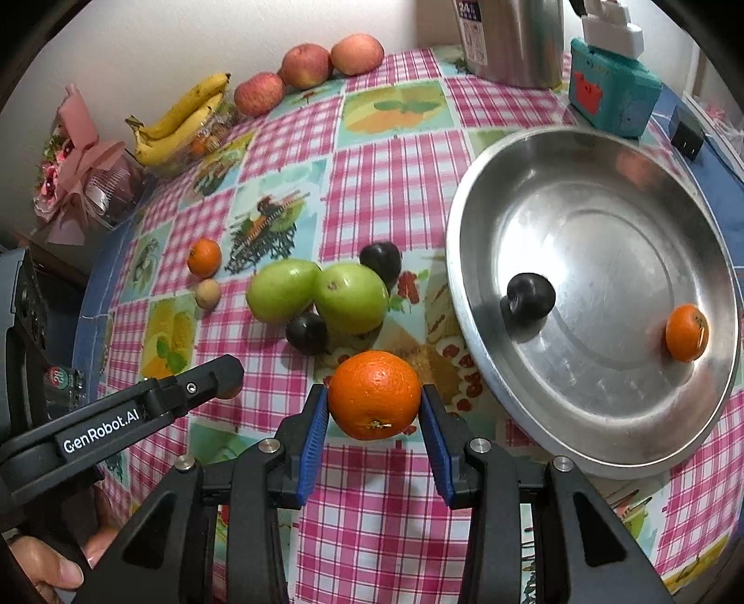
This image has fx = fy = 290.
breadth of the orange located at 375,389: 3.7 cm
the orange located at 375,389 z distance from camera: 10.4 cm
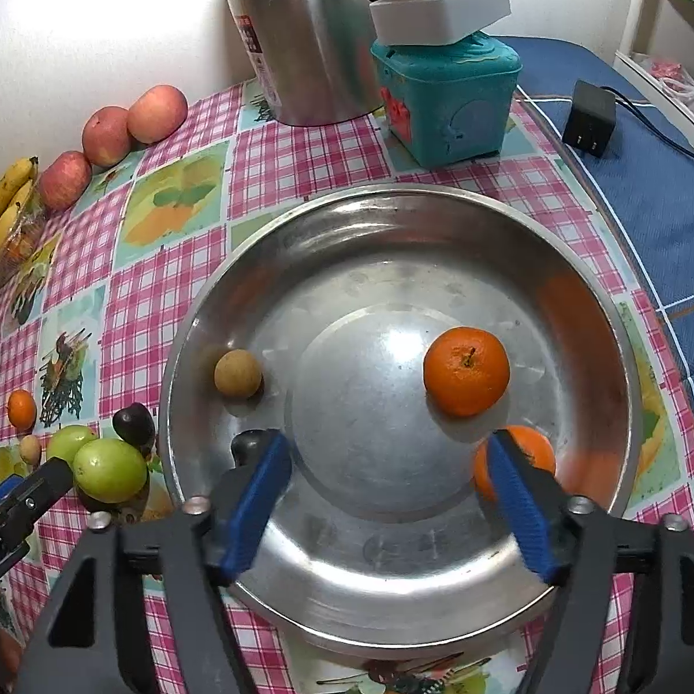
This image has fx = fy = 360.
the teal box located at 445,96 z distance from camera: 16.5 cm
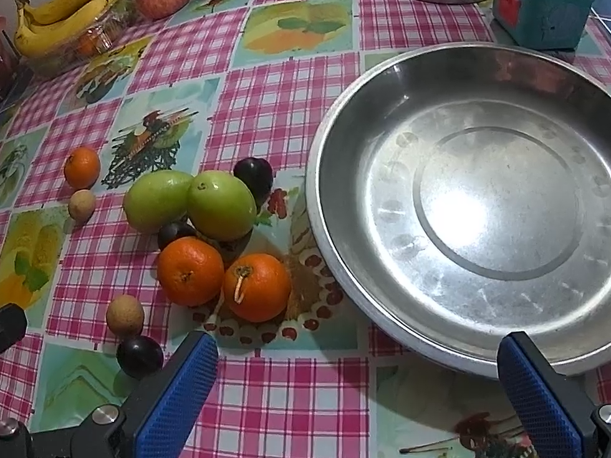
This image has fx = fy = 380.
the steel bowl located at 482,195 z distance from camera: 23.0 cm
